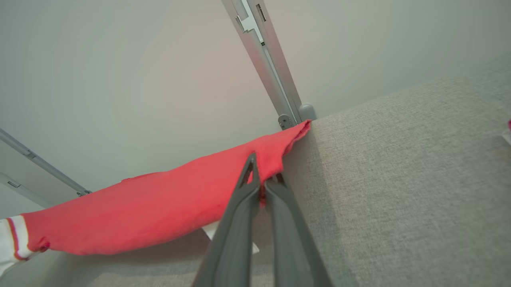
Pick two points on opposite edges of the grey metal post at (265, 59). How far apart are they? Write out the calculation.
Physical size ≈ 7.5 cm
Edge pixels: (254, 65), (283, 52)
Size in pixels = sqrt((283 - 254)^2 + (65 - 52)^2) = 32 px
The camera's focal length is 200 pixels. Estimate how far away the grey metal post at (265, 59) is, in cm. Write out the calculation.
Distance = focal length * physical size / size in pixels = 200 * 7.5 / 32 = 46.9 cm
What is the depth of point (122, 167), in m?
0.765
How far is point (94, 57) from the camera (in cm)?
49.9
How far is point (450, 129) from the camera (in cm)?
16.5
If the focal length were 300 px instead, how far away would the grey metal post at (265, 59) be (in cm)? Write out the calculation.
Distance = focal length * physical size / size in pixels = 300 * 7.5 / 32 = 70.3 cm
